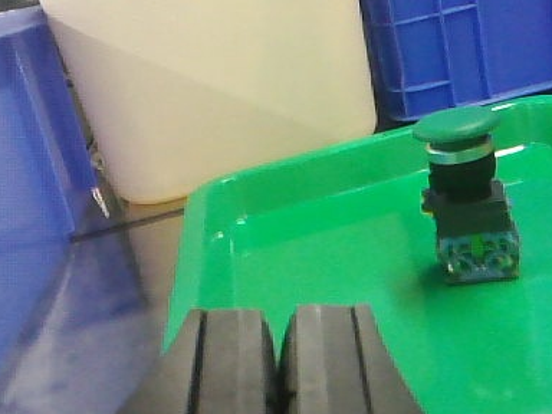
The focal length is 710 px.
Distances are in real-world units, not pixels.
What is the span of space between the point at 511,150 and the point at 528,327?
0.213 metres

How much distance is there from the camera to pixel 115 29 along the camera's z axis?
49.7cm

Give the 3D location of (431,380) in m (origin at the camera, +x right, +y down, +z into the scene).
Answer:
(0.058, 0.065, 0.267)

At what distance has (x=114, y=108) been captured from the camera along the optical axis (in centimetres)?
52.1

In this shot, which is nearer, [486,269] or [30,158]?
[486,269]

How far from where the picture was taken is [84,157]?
56.9cm

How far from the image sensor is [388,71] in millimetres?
575

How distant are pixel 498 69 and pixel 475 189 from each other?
0.946 feet

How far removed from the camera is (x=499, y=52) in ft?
1.833

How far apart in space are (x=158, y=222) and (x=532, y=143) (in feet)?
0.869

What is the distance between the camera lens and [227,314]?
114 millimetres

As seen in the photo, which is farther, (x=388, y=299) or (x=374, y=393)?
(x=388, y=299)

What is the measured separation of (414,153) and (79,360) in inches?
9.87

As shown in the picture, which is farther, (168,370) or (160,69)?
(160,69)

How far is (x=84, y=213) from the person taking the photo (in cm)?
55.9

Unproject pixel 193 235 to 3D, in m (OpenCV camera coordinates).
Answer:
(-0.046, 0.016, 0.391)

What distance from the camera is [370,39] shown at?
0.586m

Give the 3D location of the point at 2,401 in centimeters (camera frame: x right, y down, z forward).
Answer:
(-12.6, 9.0, 33.1)

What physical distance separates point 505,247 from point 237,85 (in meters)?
0.266

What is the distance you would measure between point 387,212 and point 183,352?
0.339 metres

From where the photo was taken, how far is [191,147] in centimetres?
53.5

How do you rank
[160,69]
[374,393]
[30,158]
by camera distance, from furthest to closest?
[160,69] → [30,158] → [374,393]

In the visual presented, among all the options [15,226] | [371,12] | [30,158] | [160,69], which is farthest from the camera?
[371,12]
